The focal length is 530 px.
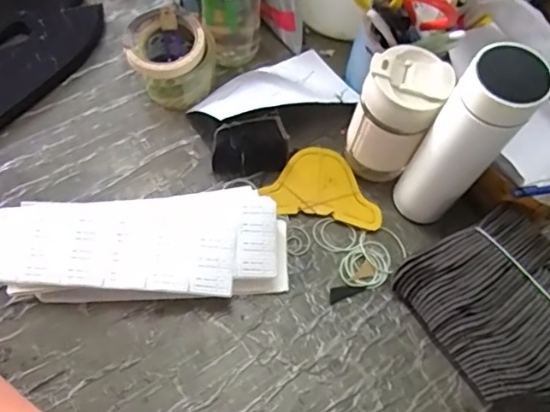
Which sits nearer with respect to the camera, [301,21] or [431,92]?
[431,92]

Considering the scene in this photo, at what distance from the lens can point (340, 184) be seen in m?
0.618

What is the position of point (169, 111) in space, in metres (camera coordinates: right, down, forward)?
(-0.133, -0.120, 0.663)

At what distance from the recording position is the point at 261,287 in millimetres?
566

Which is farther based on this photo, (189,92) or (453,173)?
(189,92)

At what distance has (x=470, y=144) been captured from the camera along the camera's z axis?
475 mm

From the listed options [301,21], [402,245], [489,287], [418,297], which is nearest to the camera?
[489,287]

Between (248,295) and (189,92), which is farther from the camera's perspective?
(189,92)

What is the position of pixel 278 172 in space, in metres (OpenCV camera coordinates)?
(0.004, -0.040, 0.629)

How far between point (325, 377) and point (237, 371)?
89 mm

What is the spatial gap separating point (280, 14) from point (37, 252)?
1.366 feet

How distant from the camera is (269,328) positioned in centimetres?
55.3

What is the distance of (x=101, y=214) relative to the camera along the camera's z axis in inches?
21.29

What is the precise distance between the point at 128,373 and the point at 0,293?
16.1cm

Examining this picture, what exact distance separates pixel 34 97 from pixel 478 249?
0.535m

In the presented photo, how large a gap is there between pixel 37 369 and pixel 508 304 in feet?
1.470

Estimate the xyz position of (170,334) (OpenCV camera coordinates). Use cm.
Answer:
(-10.8, 13.3, 54.3)

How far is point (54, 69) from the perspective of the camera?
0.656 meters

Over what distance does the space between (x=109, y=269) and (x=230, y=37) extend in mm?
356

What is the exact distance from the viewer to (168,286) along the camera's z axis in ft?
1.700

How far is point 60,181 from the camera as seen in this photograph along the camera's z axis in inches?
23.76

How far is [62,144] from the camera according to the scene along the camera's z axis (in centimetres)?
62.3

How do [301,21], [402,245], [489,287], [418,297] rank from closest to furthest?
[489,287] < [418,297] < [402,245] < [301,21]
